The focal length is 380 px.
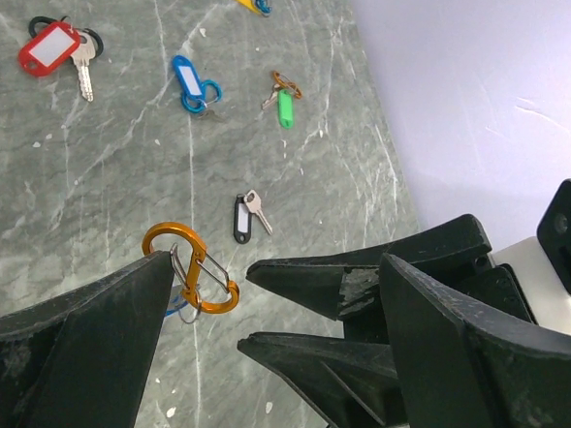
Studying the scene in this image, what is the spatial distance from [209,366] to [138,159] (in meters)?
0.190

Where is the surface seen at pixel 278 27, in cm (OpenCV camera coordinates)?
(-0.9, -24.0, 48.6)

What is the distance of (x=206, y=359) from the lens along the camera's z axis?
13.10 inches

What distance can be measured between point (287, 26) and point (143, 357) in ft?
1.569

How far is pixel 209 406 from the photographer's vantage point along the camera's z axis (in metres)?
0.327

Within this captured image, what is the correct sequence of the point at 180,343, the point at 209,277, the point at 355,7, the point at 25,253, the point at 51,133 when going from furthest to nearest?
the point at 355,7
the point at 209,277
the point at 180,343
the point at 51,133
the point at 25,253

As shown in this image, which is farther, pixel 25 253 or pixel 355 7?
pixel 355 7

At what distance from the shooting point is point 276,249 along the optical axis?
0.416m

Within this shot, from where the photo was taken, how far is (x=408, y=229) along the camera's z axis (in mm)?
643

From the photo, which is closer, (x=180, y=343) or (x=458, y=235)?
(x=458, y=235)

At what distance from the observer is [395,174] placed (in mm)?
643

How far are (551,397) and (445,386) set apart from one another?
0.116 ft

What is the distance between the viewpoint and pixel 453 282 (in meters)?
0.195

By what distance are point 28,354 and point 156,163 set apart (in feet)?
0.914

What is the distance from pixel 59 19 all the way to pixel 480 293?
13.70 inches

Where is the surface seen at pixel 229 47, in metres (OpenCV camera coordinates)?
(-0.062, -0.182, 0.417)

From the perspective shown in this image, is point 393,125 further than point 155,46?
Yes

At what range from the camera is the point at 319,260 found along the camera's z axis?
0.649 ft

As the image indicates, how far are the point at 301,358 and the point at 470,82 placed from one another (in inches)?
23.45

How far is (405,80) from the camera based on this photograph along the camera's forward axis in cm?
67.5

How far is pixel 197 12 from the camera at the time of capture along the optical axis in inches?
15.46

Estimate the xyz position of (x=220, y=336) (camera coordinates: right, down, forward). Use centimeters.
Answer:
(-5.9, 11.2, 34.7)

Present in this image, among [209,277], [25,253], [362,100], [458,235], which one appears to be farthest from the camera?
[362,100]
